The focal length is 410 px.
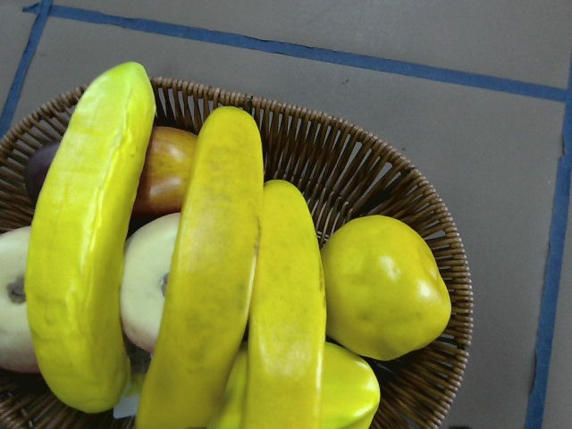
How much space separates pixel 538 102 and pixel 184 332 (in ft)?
0.922

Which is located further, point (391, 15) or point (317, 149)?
point (391, 15)

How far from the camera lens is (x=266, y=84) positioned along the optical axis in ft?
0.990

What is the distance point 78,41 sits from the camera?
31.5 cm

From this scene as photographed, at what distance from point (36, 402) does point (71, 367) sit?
8.7 cm

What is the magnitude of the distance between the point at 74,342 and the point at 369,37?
27.0 cm

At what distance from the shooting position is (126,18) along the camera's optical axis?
316 millimetres

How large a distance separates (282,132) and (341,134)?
38 mm

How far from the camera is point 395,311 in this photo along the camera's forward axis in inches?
7.76

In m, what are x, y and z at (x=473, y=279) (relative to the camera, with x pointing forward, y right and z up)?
(0.274, 0.123, -0.044)

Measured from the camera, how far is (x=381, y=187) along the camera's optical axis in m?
0.259

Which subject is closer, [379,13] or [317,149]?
[317,149]

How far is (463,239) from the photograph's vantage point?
27.8 cm

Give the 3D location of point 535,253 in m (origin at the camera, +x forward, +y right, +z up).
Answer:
(0.274, 0.165, -0.027)

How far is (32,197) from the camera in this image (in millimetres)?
249

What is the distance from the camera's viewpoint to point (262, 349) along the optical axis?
162 millimetres

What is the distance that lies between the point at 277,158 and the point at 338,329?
0.120m

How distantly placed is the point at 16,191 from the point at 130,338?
0.138 metres

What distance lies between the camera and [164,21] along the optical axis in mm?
314

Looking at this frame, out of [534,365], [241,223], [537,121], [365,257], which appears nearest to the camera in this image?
[241,223]

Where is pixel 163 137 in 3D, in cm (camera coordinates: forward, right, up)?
(24.0, -7.2, 4.4)

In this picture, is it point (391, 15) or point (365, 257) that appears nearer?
point (365, 257)

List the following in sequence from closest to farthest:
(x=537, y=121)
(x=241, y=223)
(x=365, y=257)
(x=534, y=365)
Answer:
1. (x=241, y=223)
2. (x=365, y=257)
3. (x=534, y=365)
4. (x=537, y=121)
